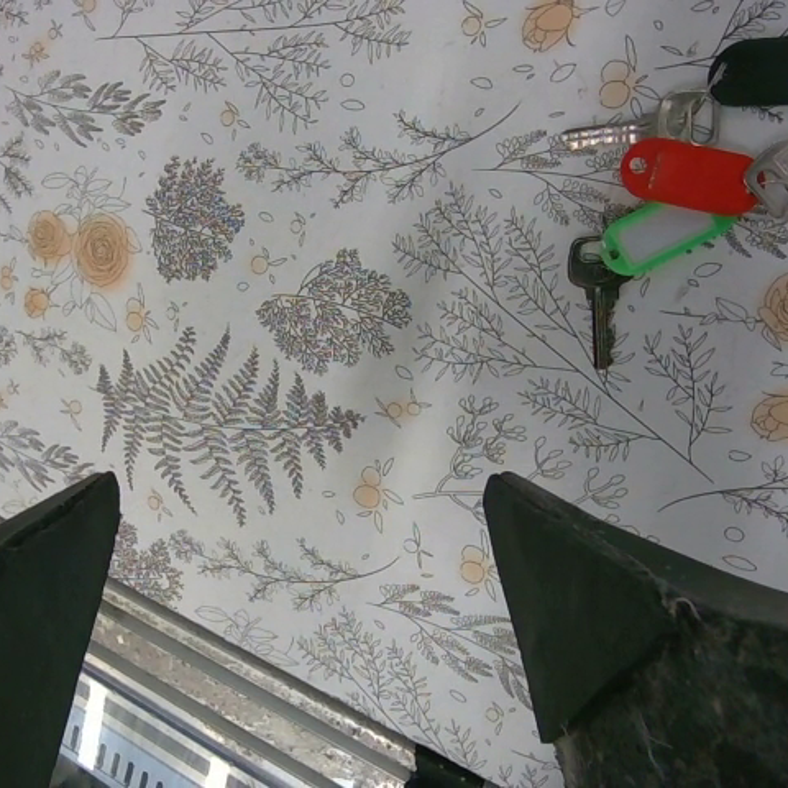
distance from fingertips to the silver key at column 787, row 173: 8.1 inches
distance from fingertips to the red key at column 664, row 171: 7.3 inches
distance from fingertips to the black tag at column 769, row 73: 8.5 inches
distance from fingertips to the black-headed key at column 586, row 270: 6.5 inches
